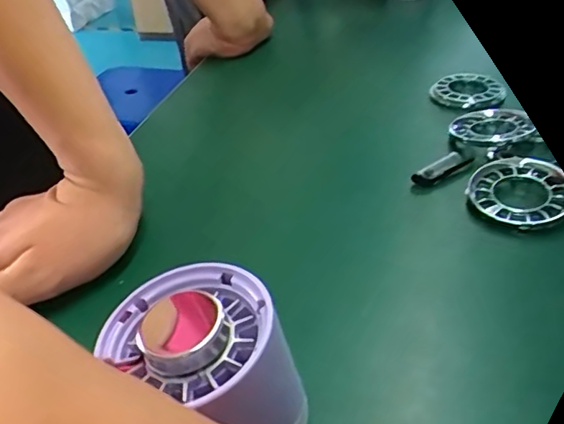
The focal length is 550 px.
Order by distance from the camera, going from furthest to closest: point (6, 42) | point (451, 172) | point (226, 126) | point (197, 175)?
point (197, 175)
point (226, 126)
point (451, 172)
point (6, 42)

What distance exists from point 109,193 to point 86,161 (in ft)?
0.071

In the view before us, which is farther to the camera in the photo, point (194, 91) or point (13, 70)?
point (194, 91)

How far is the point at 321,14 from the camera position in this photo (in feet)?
2.601

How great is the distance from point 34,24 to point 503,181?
11.57 inches

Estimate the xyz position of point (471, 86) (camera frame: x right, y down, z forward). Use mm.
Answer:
(167, -110, 484)

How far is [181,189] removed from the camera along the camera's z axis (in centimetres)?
122.5

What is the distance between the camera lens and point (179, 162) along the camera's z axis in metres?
1.181

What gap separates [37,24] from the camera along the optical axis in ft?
0.983

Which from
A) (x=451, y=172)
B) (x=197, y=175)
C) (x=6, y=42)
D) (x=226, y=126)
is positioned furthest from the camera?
(x=197, y=175)

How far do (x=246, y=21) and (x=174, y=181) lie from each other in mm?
680

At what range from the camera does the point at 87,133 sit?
30.3 centimetres

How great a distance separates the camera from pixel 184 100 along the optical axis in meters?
1.052

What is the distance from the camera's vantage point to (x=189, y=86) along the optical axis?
1012 mm

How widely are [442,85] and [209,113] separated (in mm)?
601

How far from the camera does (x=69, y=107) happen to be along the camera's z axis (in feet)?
0.984

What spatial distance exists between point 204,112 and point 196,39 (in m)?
0.424

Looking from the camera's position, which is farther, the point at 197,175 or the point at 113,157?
the point at 197,175

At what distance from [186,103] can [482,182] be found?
2.598 feet

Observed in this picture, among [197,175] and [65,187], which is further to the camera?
[197,175]

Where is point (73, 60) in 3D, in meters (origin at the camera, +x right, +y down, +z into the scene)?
(-0.118, -0.085, 0.310)

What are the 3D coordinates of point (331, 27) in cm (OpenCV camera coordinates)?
(7.3, -27.2, 81.1)

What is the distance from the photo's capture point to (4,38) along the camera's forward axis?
0.291 meters
